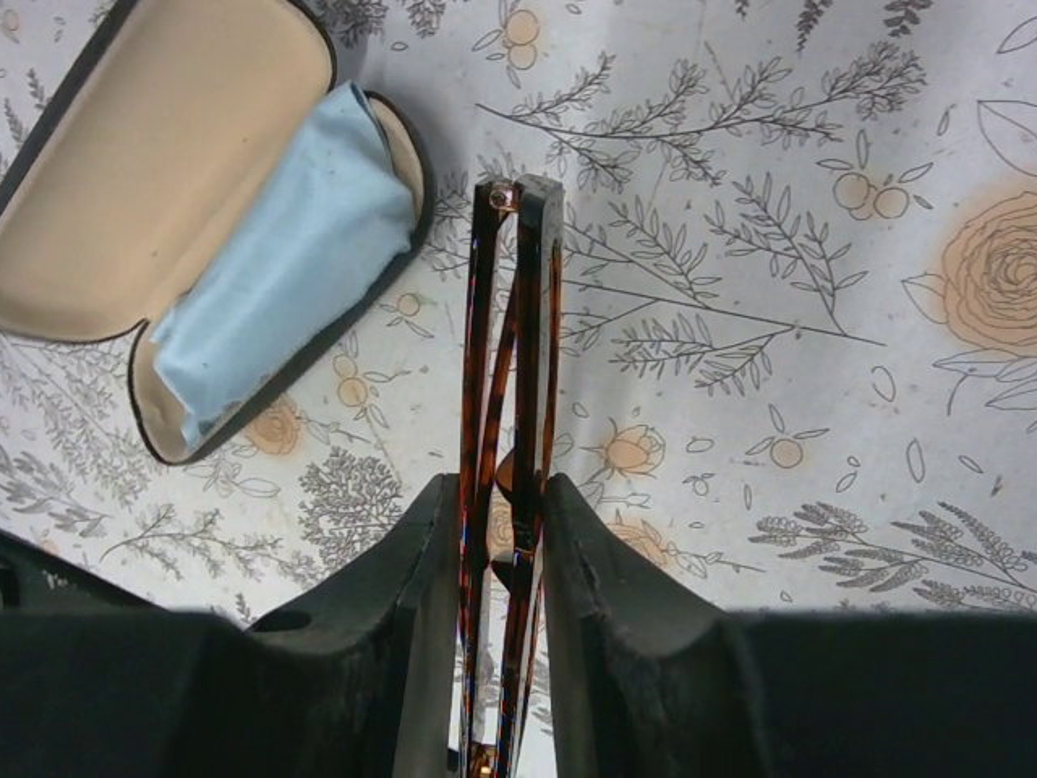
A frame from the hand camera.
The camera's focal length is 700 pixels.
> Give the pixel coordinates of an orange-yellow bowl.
This photo doesn't show any orange-yellow bowl.
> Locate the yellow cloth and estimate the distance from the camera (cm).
There isn't a yellow cloth in this view.
> What is the distance between the camera and the case at (136, 179)?
Somewhere near 23.6 centimetres.
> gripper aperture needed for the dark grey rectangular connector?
I can't see the dark grey rectangular connector here.
> What gripper opening do I need for the light-blue cloth?
That'd be about 4.3 centimetres.
